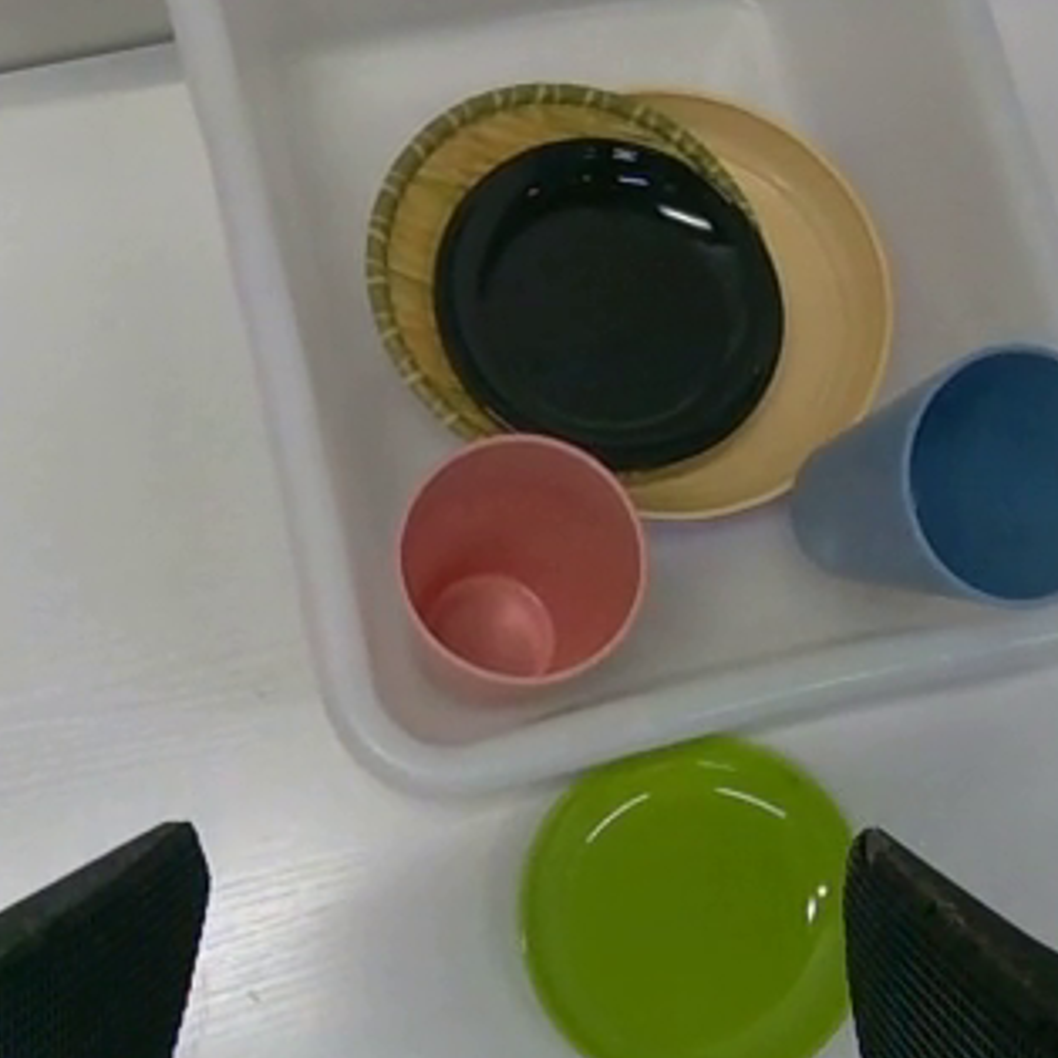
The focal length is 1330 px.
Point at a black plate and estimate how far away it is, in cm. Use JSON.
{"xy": [611, 315], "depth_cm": 56.6}
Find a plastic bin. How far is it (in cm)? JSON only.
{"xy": [341, 1], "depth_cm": 57.8}
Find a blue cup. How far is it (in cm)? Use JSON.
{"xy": [948, 496], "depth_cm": 49.6}
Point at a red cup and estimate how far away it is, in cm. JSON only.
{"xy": [520, 540], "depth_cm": 52.3}
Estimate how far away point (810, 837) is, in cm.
57.0
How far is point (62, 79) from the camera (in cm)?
59.2
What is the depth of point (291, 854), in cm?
54.9
